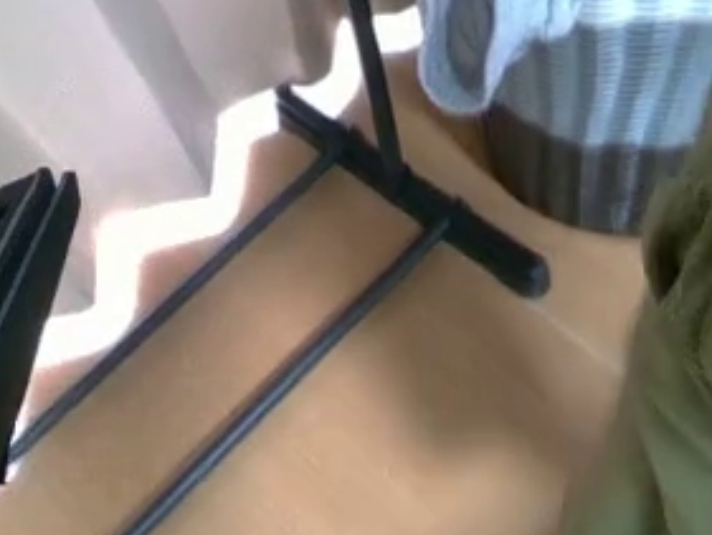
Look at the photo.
Quick one: depth of the spot at pixel (74, 351)? The depth is 886 mm.
Depth reading at the spot at pixel (252, 97)? Depth: 957 mm.
Estimate how far from the lens the spot at pixel (551, 490) is. Estimated at 755 mm.
For this image, determine the depth of the spot at pixel (320, 422). The spot at pixel (320, 422) sits about 814 mm away.
